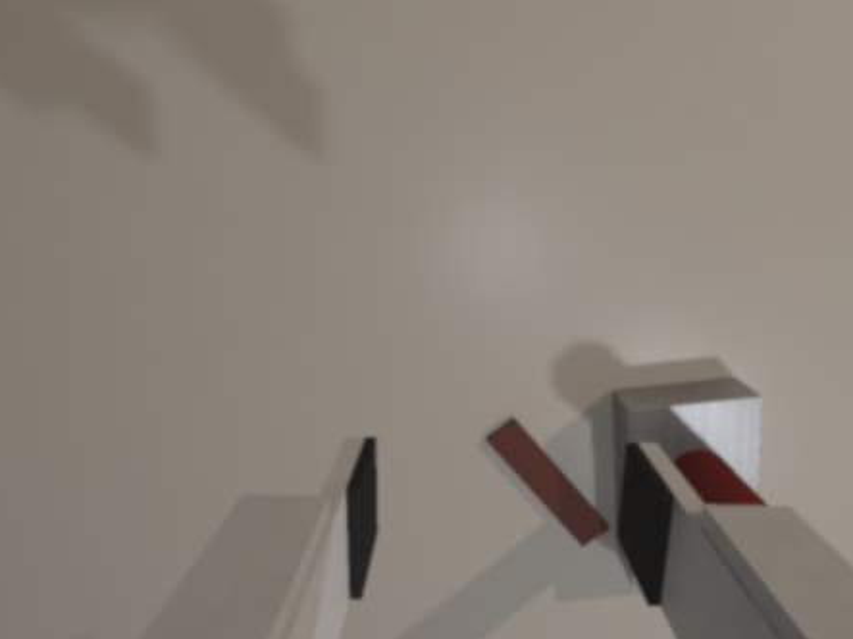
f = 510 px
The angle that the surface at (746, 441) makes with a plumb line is 90 deg.
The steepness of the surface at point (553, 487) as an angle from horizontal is 0 deg.
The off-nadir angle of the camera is 16 deg.
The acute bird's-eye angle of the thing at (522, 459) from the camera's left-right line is 50 deg.
